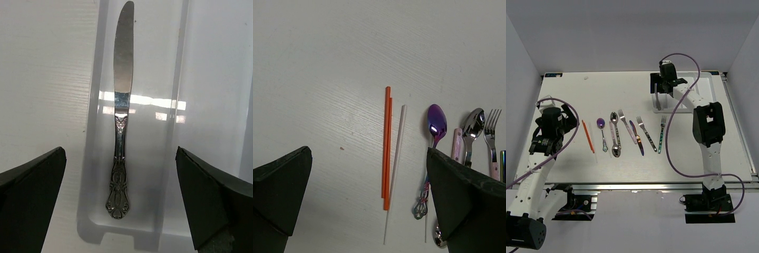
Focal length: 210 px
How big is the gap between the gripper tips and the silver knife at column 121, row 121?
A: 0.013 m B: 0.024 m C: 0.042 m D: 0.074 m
D: 0.074 m

